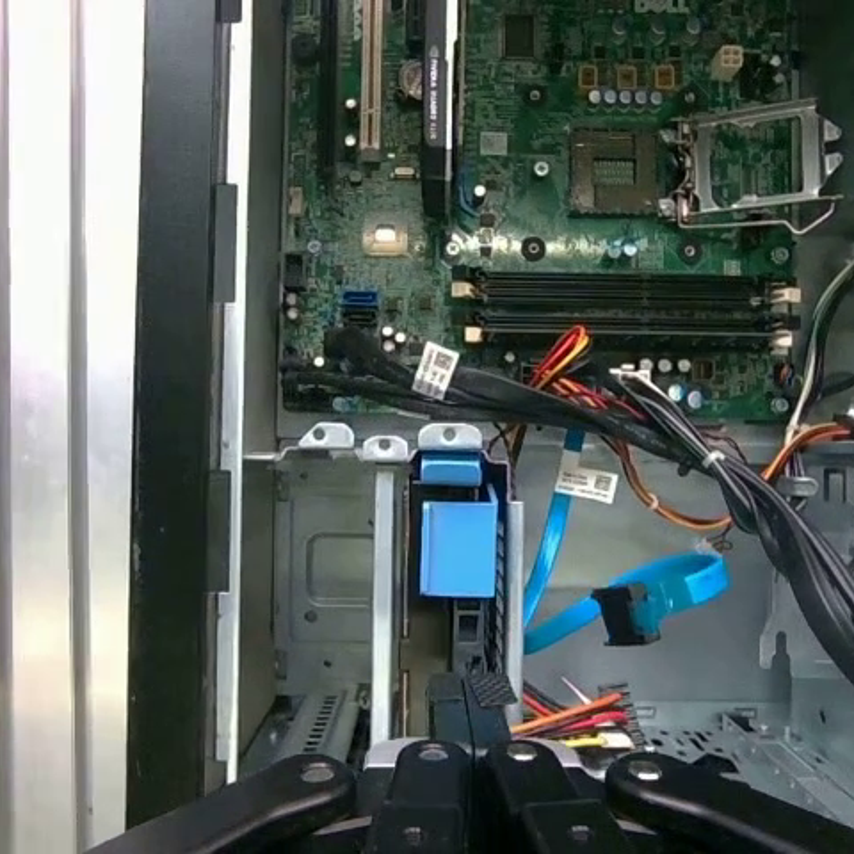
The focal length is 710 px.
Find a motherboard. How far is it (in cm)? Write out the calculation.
Pixel: (491, 187)
Opposite edges: (287, 197), (774, 210)
Span in the image = sqrt((774 - 287)^2 + (210 - 197)^2) = 487 px
Actual span ≈ 22.9 cm
Distance = focal length * actual span / span in the image = 710 * 22.9 / 487 = 33.4 cm
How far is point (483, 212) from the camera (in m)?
0.337
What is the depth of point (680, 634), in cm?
35.0
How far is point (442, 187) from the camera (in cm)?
27.7
